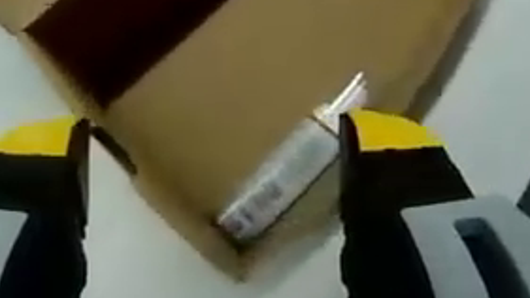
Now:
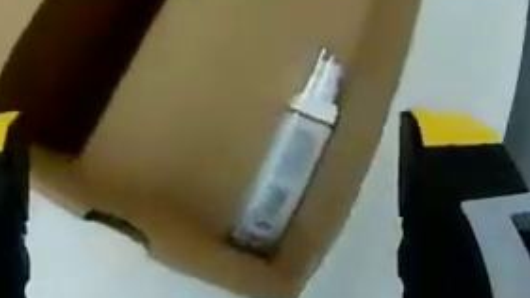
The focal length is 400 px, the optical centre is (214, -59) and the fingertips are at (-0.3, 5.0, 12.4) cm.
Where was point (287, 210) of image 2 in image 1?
[277, 208]
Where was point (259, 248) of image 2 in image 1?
[238, 237]
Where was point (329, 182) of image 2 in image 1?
[325, 193]
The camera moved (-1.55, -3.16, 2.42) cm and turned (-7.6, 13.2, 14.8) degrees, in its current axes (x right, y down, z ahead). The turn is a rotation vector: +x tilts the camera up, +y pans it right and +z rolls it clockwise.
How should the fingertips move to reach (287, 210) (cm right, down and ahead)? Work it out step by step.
Same point in image 1: (277, 208)
Lens distortion: too large to triangulate
Depth by eye ≈ 16.9 cm
Right of the camera ≈ 3.8 cm
Down from the camera ≈ 13.8 cm
From the fingertips = (right, down, depth) - fingertips = (3.8, 13.8, 16.9) - (-0.3, 5.0, 12.4) = (4.1, 8.8, 4.5) cm
Between the fingers? no
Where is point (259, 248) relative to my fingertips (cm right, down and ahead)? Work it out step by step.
Same point in image 1: (238, 237)
Lens distortion: too large to triangulate
Depth by eye ≈ 16.0 cm
Right of the camera ≈ 2.3 cm
Down from the camera ≈ 15.8 cm
From the fingertips = (right, down, depth) - fingertips = (2.3, 15.8, 16.0) - (-0.3, 5.0, 12.4) = (2.6, 10.8, 3.6) cm
Between the fingers? no
